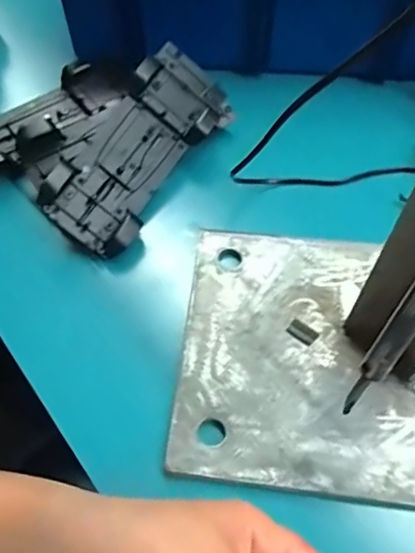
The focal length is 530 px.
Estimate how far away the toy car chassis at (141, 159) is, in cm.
45.5
